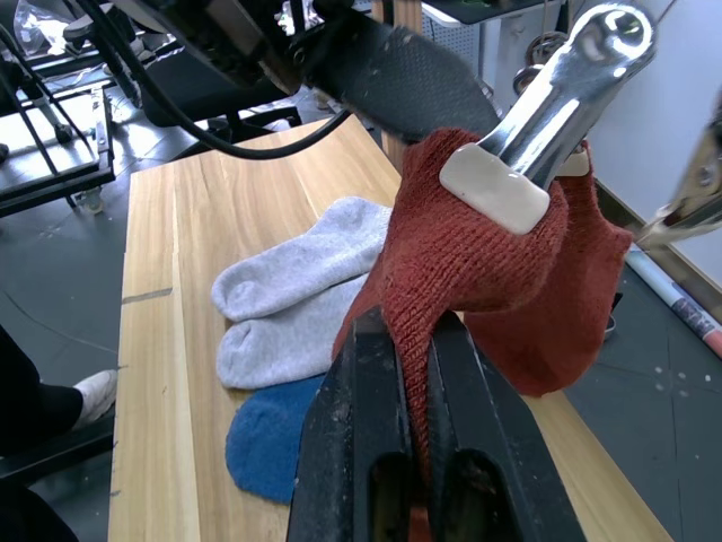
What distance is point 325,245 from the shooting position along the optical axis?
40.3cm

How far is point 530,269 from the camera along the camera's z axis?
7.9 centimetres

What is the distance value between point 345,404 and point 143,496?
279mm

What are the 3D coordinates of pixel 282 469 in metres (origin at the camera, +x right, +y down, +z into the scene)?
(-0.051, 0.122, 0.267)

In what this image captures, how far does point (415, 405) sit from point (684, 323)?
121.9 cm

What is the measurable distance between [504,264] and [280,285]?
0.305m

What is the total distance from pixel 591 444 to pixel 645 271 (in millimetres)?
1016

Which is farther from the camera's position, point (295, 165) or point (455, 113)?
point (295, 165)

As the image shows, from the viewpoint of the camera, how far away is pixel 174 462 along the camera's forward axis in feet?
0.940

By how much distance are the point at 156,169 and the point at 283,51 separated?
0.492 m

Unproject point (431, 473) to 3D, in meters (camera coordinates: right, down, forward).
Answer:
(0.009, 0.029, 0.062)

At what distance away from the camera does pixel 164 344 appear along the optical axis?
0.352m

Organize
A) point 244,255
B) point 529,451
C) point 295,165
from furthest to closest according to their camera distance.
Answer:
point 295,165
point 244,255
point 529,451

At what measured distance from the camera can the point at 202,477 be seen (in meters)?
0.279

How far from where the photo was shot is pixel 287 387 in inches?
11.96

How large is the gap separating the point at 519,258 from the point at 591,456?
24.5 cm

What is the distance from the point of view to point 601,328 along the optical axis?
0.180 metres

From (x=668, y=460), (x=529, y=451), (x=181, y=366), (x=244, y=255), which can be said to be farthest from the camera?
(x=668, y=460)

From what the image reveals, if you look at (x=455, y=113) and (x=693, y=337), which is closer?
(x=455, y=113)

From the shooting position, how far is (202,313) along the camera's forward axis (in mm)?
373

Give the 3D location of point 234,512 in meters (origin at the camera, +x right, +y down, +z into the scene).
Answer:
(-0.080, 0.148, 0.264)

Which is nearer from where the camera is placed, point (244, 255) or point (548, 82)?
point (548, 82)

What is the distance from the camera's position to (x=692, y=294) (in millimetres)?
1064
